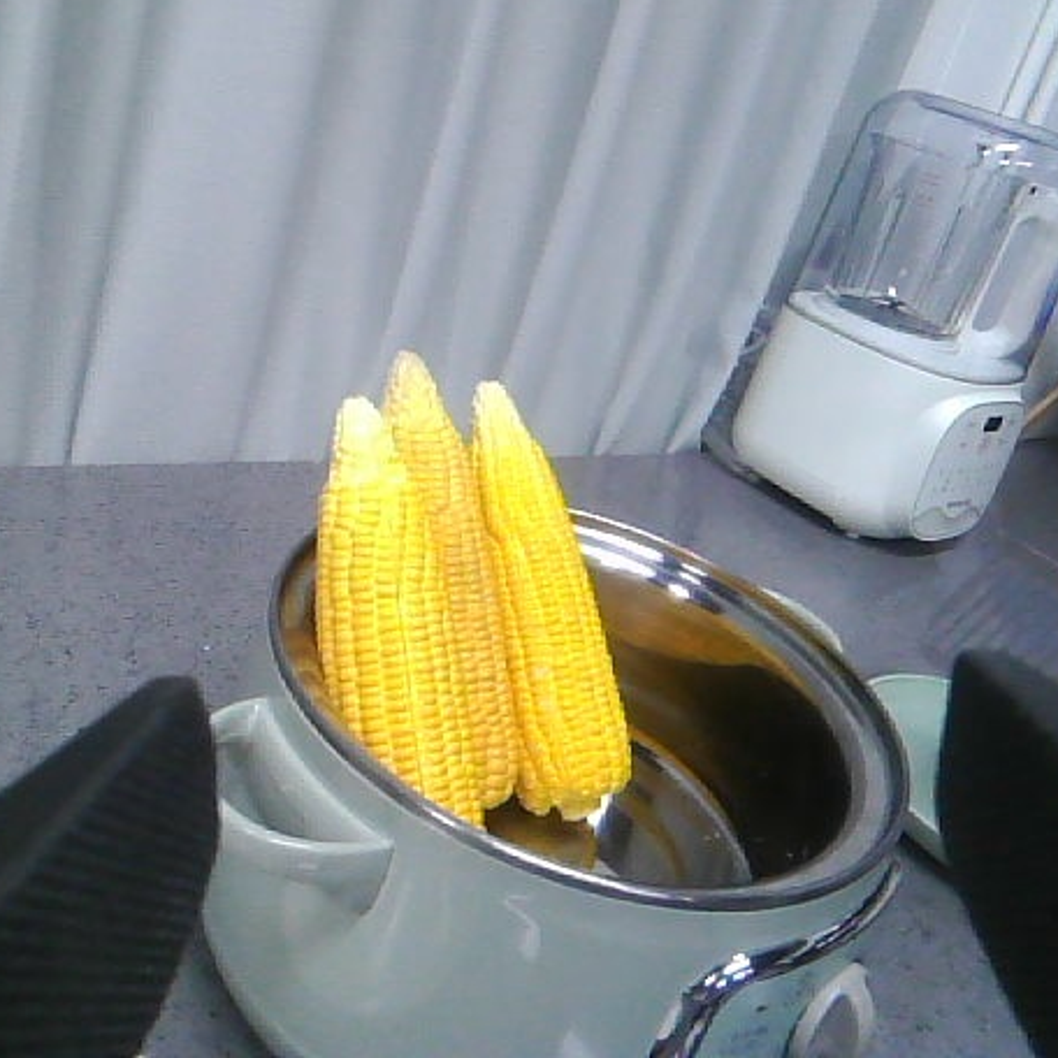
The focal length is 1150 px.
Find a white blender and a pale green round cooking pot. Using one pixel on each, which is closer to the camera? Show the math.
White blender: at (882, 407), depth ~ 93.6 cm
Pale green round cooking pot: at (680, 924), depth ~ 31.5 cm
Comparison: 31.5 < 93.6
Closer: pale green round cooking pot
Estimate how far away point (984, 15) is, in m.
1.13
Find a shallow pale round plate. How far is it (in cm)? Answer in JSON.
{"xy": [912, 699], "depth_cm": 71.9}
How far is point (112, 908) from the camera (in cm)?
9.6
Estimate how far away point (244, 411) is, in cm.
77.5
